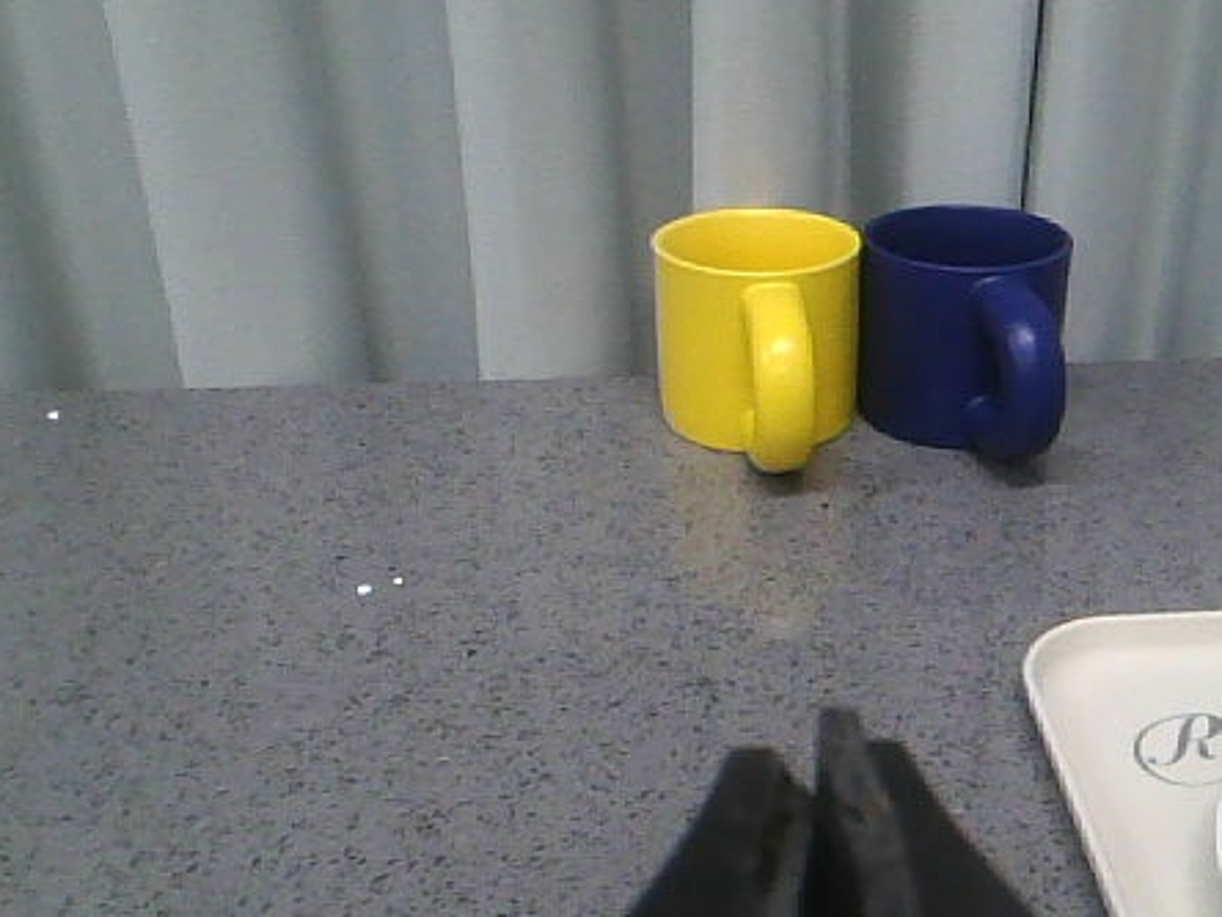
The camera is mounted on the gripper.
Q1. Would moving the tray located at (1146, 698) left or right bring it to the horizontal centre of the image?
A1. left

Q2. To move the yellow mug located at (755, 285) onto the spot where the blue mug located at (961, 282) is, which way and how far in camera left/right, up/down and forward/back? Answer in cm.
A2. right: 8.2 cm, up: 0.2 cm and forward: 0.5 cm

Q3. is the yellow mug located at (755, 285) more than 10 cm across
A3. no

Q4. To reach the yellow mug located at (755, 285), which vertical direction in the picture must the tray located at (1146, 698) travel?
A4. up

